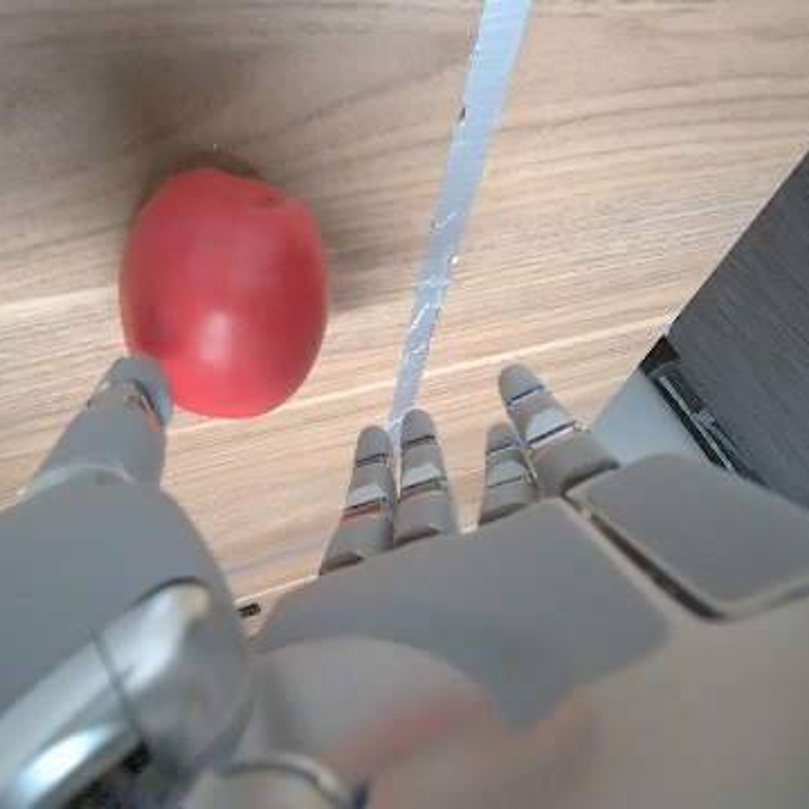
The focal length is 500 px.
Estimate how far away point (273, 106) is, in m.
0.173
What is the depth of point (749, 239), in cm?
137.4
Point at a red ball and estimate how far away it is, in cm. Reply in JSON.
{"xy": [225, 279], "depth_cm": 14.6}
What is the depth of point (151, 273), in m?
0.149
